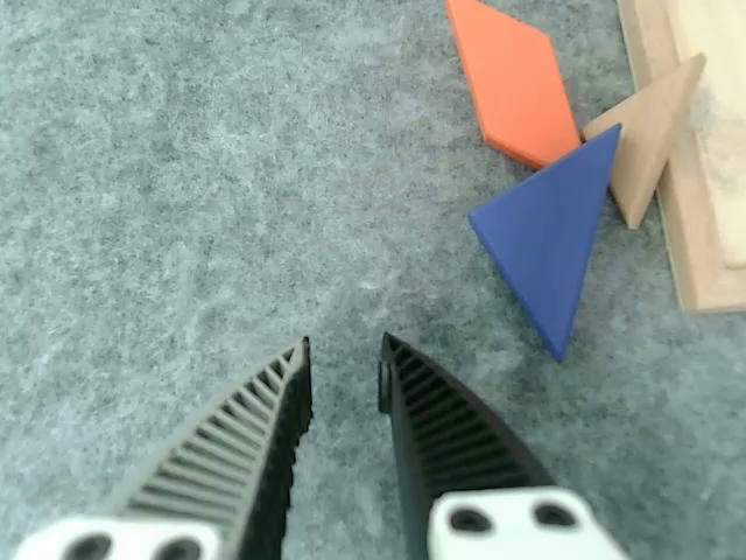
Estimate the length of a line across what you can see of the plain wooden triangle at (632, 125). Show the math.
True span ≈ 2.1 cm
Edge pixels: (605, 113), (674, 145)
Span in pixels = √((674 - 605)² + (145 - 113)²) = 76 px
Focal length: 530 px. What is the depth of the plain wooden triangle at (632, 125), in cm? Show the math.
Depth = focal length · true span / span in pixels = 530 · 2.1 / 76 = 14.6 cm
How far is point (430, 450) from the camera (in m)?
0.09
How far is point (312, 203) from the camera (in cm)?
16.2
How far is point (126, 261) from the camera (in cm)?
16.0
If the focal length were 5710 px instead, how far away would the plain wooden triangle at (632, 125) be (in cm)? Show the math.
Depth = focal length · true span / span in pixels = 5710 · 2.1 / 76 = 157.8 cm
